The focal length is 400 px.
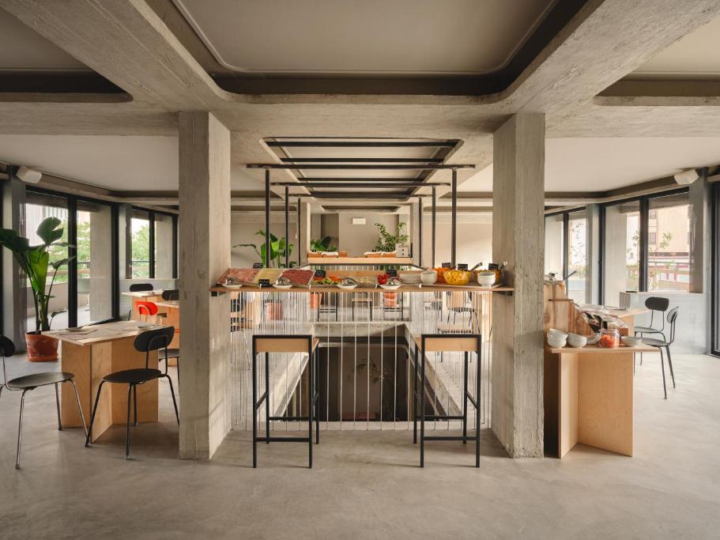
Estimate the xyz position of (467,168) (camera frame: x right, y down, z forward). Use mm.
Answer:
(1436, -1358, 5347)

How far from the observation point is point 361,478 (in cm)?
291

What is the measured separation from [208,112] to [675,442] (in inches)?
191

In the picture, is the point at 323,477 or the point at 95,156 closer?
the point at 323,477

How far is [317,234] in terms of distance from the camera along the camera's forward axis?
13965mm

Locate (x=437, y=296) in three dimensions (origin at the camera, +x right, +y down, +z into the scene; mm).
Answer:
(1307, 452, 6756)

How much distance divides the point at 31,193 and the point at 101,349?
5020 mm

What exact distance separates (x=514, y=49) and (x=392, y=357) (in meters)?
6.30

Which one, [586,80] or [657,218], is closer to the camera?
[586,80]

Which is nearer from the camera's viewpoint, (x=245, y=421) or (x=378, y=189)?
(x=245, y=421)

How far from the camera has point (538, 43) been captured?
2.61m

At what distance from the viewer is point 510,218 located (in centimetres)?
332

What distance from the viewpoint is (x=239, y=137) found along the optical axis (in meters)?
4.01

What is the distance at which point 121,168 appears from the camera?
22.0 ft

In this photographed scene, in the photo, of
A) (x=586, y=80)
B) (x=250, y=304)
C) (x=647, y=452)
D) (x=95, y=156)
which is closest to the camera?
(x=586, y=80)

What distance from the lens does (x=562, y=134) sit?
3.90m

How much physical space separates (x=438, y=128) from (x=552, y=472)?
2.97m

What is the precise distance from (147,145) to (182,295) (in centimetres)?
296

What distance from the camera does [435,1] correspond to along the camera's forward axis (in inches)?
89.1

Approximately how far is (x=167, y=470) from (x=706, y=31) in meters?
4.76

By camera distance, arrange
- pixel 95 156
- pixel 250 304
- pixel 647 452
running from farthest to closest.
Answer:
pixel 250 304
pixel 95 156
pixel 647 452

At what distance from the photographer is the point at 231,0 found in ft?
7.41

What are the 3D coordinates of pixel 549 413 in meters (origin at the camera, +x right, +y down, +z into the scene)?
(1.69, 1.28, 3.56)
